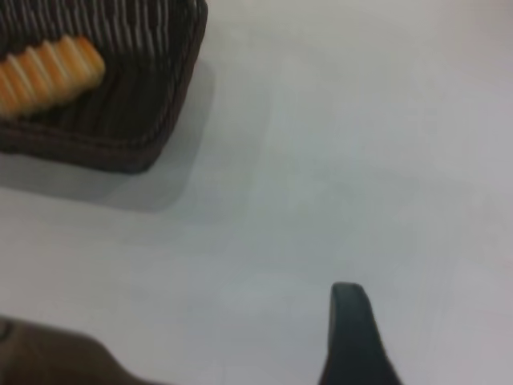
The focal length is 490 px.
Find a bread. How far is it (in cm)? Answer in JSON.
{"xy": [48, 72], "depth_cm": 47.5}
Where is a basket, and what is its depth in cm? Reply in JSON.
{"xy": [120, 120], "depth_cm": 50.3}
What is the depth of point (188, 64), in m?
0.439
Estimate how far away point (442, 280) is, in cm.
45.1
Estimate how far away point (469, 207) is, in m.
0.489
